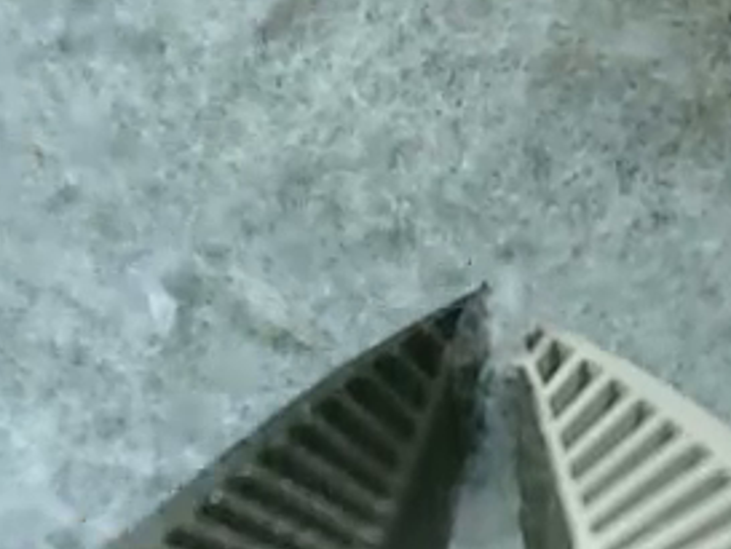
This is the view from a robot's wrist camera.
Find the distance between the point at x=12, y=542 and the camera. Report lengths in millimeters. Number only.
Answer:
175
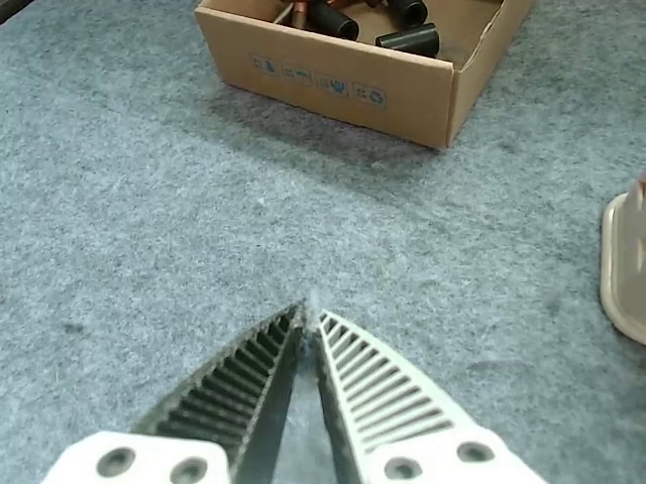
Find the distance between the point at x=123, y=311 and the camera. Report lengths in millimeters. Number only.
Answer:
215
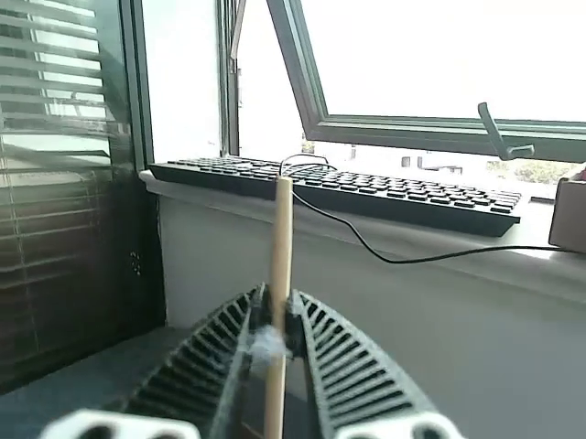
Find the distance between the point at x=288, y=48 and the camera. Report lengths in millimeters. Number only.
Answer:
772
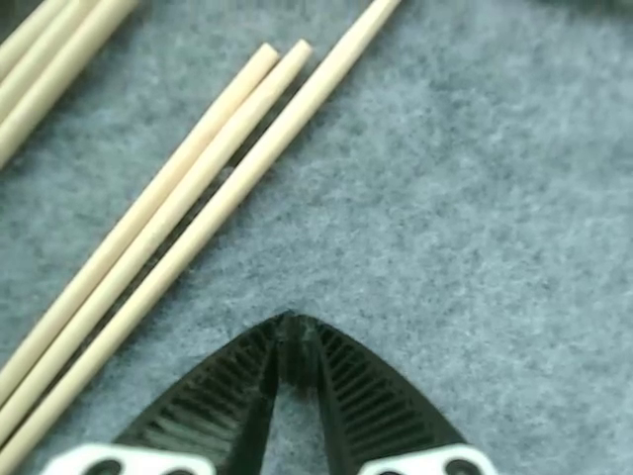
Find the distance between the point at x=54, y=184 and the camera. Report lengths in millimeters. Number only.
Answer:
114
